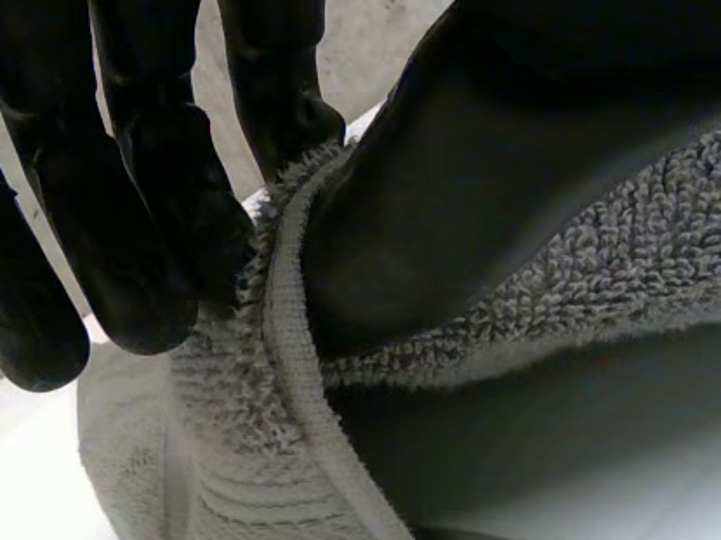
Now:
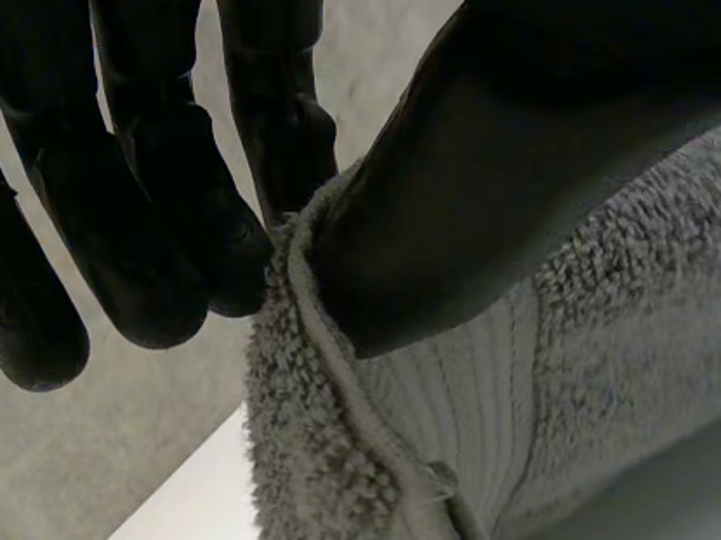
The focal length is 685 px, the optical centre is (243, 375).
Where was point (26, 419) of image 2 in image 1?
out of view
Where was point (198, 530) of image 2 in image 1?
[28, 415]
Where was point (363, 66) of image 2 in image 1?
out of view
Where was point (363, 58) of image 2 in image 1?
out of view
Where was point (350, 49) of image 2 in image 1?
out of view
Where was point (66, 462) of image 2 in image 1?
out of view
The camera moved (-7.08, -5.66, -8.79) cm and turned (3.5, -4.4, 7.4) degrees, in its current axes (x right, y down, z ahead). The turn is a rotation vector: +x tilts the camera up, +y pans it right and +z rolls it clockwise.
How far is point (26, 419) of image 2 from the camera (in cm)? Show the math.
Match in image 1: out of view, so can't triangulate
Depth by eye ≈ 66.5 cm
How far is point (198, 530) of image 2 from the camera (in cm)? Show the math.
Match in image 1: (28, 415)
Lens distortion: small
Without the rotation = (28, 415) rotated by (-3.5, 4.4, -7.4) degrees = (93, 480)
Shift in x = 93 - 198 = -105 px
Pixels from centre = 93 - 243 = -150 px
Depth = (focal length * move right - pixels from centre * move ahead) / shift = (685 * (-7.08) - (-150) * (-8.79)) / (-105) = (-4849.8 - 1318.5) / (-105) = -6168.3 / (-105) = 58.7 cm
